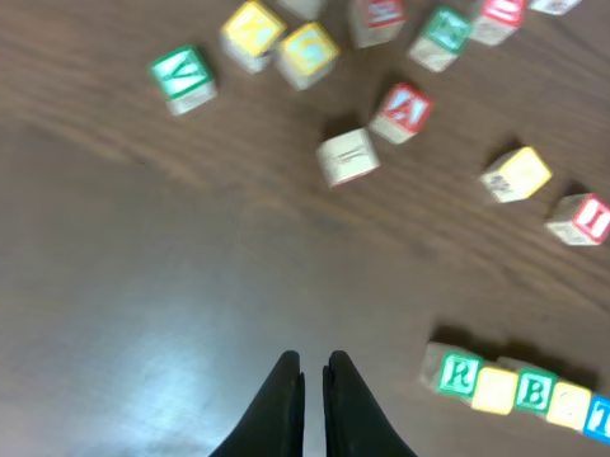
Operator: Can you tell how far pixel column 473, row 366 is from the camera, in m?
Robot: 0.294 meters
Operator: How far into the scene is pixel column 514, row 111, counting from the camera, in m?
Robot: 0.339 meters
Operator: Pixel column 12, row 126 is how far from the camera, in m?
Robot: 0.294 meters
Operator: How far apart, point to point, are pixel column 473, row 366 and pixel column 606, row 297, in m?
Robot: 0.148 meters
Operator: Tell me the distance between the camera and pixel column 146, row 409. I need it in m.
Robot: 0.296 meters
